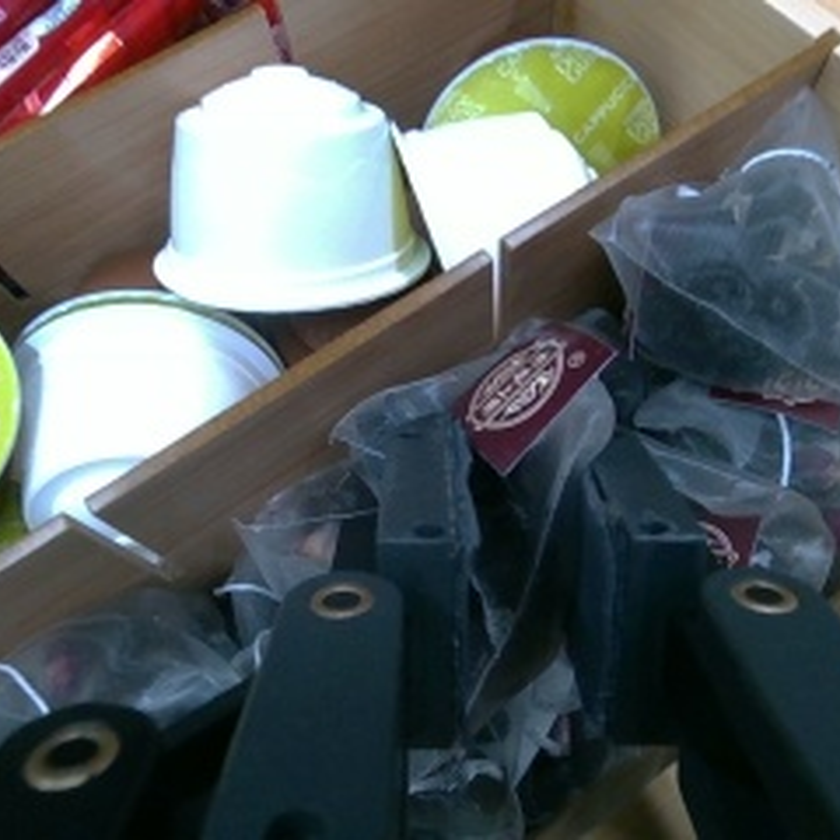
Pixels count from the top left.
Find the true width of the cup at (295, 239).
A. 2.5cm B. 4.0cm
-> B. 4.0cm
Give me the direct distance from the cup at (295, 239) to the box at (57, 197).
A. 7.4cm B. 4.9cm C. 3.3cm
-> B. 4.9cm
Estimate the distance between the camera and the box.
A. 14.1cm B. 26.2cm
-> A. 14.1cm
